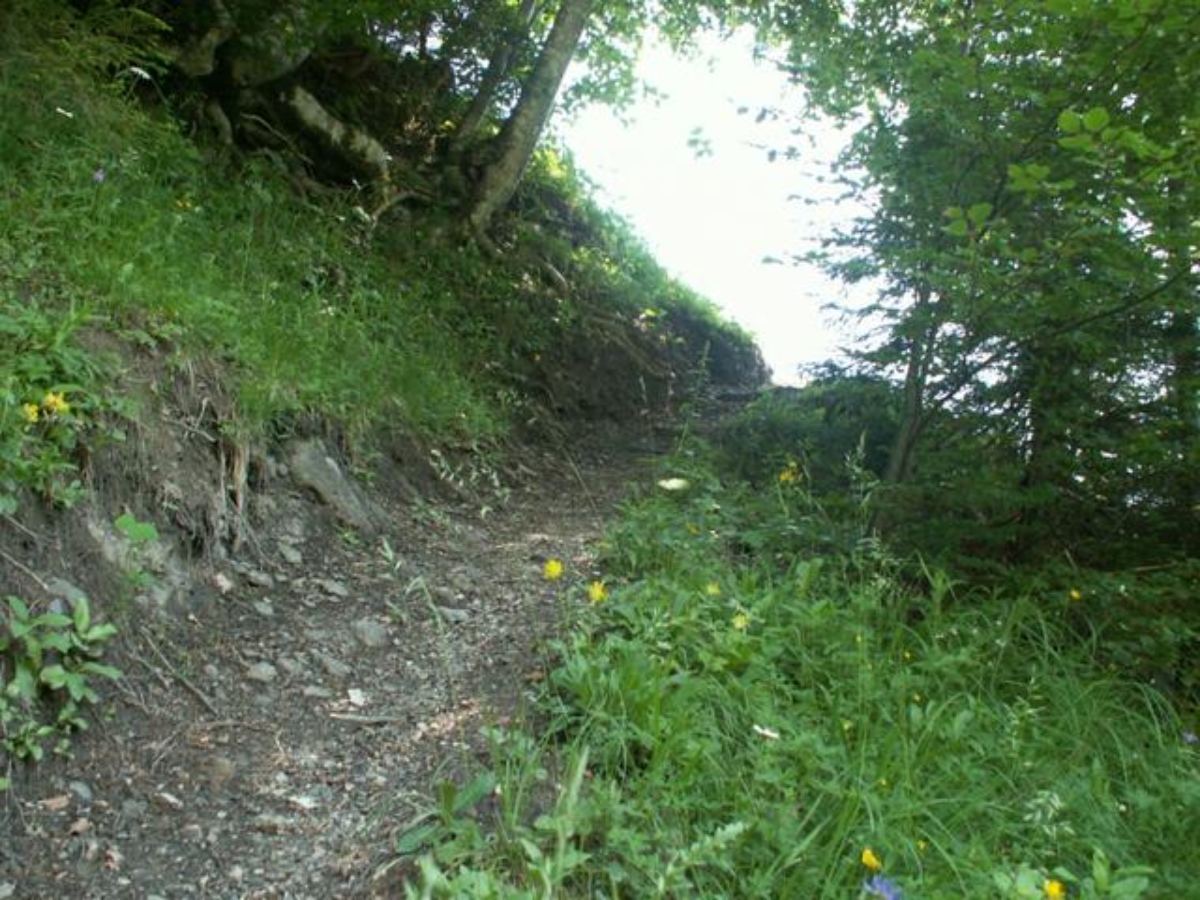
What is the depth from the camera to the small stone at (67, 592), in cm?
250.0
